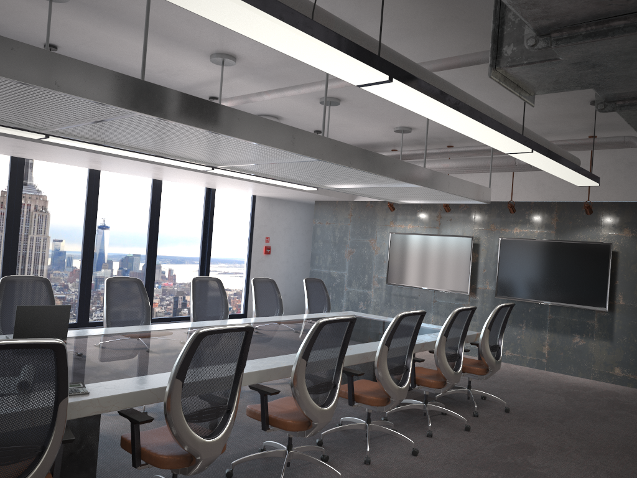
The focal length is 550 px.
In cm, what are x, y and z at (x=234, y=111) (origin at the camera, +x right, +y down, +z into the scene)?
(-57, -86, 371)

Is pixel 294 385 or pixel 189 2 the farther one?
pixel 294 385

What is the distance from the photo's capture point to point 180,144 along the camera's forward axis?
4.29m

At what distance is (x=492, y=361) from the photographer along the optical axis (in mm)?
5719

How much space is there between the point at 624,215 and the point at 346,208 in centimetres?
489

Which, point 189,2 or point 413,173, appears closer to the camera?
point 189,2

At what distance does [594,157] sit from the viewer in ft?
26.2

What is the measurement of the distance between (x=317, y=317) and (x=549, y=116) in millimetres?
3670

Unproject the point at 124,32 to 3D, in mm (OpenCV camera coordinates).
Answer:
(-1701, -1810, 4841)

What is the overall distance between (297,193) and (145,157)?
420 cm

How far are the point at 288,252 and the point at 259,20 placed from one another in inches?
397

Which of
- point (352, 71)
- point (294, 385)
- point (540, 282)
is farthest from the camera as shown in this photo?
point (540, 282)

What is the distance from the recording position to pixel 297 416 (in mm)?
3701

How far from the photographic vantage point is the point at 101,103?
9.87 feet

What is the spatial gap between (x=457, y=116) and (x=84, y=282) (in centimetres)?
718

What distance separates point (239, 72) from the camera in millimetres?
5747

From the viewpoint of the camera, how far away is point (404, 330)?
175 inches

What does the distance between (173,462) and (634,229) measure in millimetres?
7072

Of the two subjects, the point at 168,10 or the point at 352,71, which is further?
the point at 168,10

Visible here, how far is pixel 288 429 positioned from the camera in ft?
11.7

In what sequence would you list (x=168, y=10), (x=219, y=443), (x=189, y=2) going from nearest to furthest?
(x=189, y=2), (x=219, y=443), (x=168, y=10)

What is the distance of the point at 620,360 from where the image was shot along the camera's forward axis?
7.61 meters

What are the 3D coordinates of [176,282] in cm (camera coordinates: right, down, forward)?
(-258, 80, 1007)
